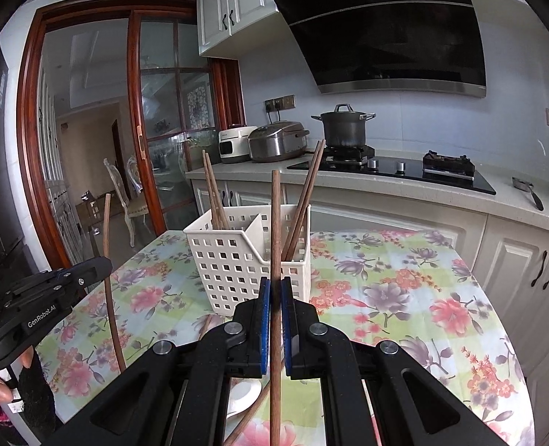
<question>Can you tell how far point column 403, row 153 is from the camera? Use centimetres. Tell me briefly.</question>
<answer>Roughly 101.2 cm from the viewpoint.</answer>
<question>ok so point column 96, row 328 and point column 296, row 335, which one is further away from the camera in this shot
Answer in a sentence.</question>
<answer>The farther one is point column 96, row 328.</answer>
<question>If I'm looking through this camera, how far away is point column 223, row 298? Use centimetres. Tell me briefly.</question>
<answer>Roughly 30.5 cm.</answer>
<question>What distance separates point column 377, row 313 from the camera? Use centimetres. Answer in a sentence.</question>
<answer>Its depth is about 28.9 cm.</answer>
<question>What's the distance to point column 160, row 242 from the camera position? Use centimetres. Answer in a sentence.</question>
<answer>Its depth is about 61.0 cm.</answer>
<question>Tell me the distance between point column 96, row 328 and point column 403, row 153. Use centimetres. Tell me briefly.</question>
<answer>Somewhere around 136.2 cm.</answer>
<question>Checking: how far is point column 150, row 239 from my camera right now? Use centimetres. Tell me briefly.</question>
<answer>Roughly 255.0 cm from the viewpoint.</answer>
<question>How far do you reckon point column 296, row 335 is from point column 223, row 298? Use centimetres. Tell me briefly.</question>
<answer>About 25.5 cm.</answer>
